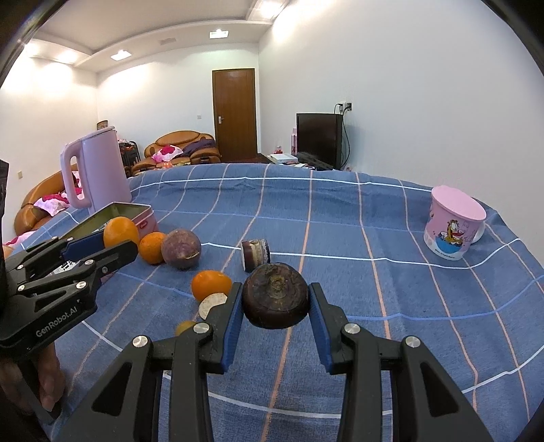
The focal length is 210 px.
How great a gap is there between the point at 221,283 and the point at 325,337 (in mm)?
135

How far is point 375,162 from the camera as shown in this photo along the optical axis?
1246 mm

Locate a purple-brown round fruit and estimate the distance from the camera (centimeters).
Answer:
(181, 249), 21.7 centimeters

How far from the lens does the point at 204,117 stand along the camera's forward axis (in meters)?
3.519

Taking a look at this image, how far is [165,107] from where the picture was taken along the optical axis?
3139mm

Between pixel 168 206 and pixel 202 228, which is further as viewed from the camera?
pixel 168 206

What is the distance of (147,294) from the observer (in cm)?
19.7

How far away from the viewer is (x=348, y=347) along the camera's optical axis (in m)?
0.066

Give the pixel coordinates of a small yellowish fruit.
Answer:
(185, 327)

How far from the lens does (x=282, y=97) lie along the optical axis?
8.389 ft

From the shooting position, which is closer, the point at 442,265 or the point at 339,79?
the point at 442,265

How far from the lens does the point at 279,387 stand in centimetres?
12.1

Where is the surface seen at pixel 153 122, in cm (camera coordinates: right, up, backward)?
(-238.4, 220.6, -319.3)

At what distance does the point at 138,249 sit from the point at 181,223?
110mm

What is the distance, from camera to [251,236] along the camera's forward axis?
0.978 feet

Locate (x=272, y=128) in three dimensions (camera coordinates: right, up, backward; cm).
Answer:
(-3.8, 180.5, -324.6)

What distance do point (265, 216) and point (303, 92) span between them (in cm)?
228.0

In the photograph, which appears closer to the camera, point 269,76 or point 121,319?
point 121,319

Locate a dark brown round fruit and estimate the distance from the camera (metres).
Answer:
(275, 295), 0.105 metres

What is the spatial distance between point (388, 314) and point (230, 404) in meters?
0.158

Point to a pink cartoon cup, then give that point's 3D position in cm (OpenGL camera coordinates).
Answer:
(454, 227), at (24.6, 0.8, -20.7)
